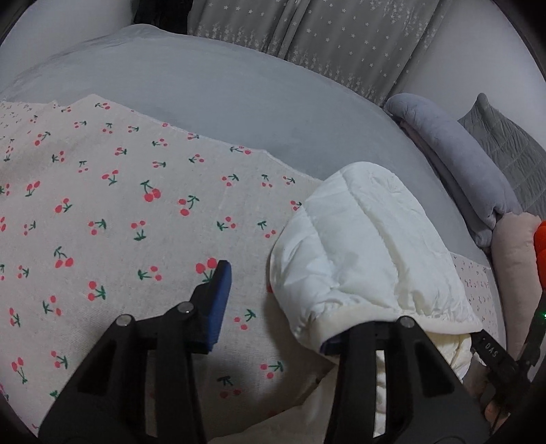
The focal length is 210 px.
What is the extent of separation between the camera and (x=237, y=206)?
0.167 meters

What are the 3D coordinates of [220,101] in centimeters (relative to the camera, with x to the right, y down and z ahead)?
(-6.2, -16.9, 26.5)

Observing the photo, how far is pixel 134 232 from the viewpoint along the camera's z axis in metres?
0.121

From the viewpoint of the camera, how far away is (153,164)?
0.525 feet

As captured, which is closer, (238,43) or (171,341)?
(171,341)

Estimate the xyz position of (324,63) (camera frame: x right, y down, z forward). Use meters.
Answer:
(0.551, -1.437, 1.483)

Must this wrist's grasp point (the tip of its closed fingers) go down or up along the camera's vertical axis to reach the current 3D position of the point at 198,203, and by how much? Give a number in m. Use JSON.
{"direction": "up", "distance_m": 0.047}

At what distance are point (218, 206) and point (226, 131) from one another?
10.5 cm

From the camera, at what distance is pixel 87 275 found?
8.9cm

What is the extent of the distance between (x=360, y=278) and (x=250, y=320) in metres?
0.068

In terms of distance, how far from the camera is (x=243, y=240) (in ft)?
0.491

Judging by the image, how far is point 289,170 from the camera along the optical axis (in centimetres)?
21.4

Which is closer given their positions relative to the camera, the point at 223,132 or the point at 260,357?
the point at 260,357

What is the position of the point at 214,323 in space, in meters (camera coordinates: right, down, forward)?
(-0.021, 0.043, 0.079)

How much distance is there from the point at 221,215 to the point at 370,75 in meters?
2.229

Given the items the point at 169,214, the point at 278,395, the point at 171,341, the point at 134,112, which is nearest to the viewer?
the point at 171,341

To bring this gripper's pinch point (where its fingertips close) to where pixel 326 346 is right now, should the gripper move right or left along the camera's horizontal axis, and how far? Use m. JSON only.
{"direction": "right", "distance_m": 0.027}

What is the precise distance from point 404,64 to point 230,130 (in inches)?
89.62

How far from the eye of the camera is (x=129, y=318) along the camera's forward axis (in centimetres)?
7.2

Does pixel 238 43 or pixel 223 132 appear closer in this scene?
pixel 223 132

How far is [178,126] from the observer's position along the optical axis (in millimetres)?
206

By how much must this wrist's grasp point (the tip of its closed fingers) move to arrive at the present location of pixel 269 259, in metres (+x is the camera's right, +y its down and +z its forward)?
(0.004, -0.007, 0.016)

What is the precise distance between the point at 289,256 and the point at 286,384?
82mm

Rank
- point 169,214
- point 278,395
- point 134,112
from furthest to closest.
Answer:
point 134,112 > point 169,214 > point 278,395

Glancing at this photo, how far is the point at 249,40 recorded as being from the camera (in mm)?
1351

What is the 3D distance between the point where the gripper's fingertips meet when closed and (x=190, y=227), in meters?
0.060

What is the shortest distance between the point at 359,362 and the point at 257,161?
0.191m
